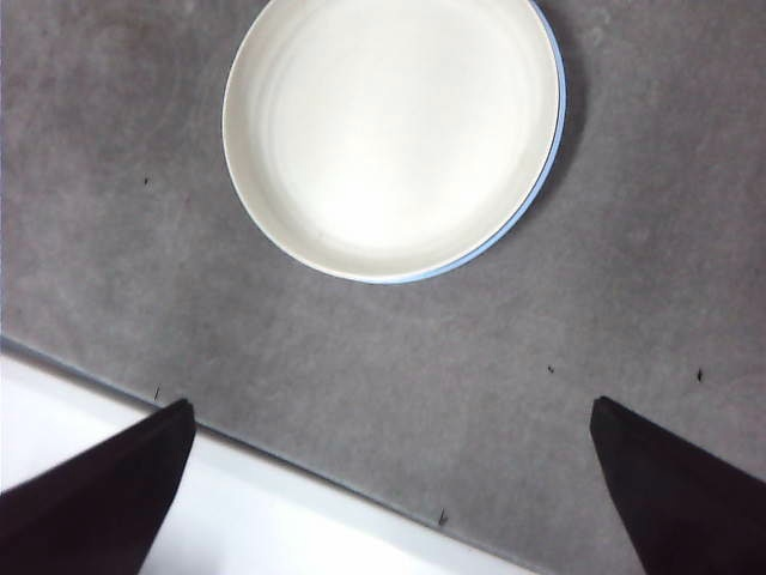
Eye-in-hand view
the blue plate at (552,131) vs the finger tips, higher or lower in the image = higher
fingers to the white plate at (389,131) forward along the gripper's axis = 25.3 cm
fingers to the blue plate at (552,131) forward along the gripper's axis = 21.1 cm
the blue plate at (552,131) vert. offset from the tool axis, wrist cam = up: 4.3 cm
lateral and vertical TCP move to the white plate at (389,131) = left: 0.2 cm, up: 4.0 cm
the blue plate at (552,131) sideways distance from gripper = right: 8.9 cm
